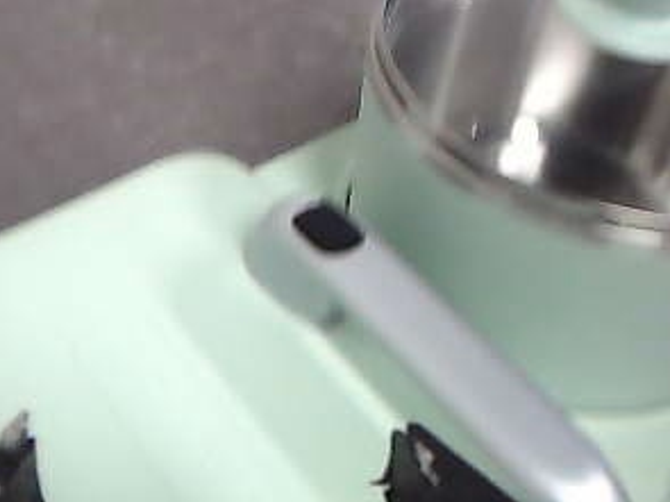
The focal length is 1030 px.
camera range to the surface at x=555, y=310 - 0.321 m
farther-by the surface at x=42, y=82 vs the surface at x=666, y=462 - 0.174 m
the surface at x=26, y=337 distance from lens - 0.312 m
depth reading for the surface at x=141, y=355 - 0.313 m
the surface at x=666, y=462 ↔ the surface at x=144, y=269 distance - 0.179 m
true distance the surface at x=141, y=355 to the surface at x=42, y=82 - 0.258 m
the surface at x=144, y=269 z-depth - 0.336 m
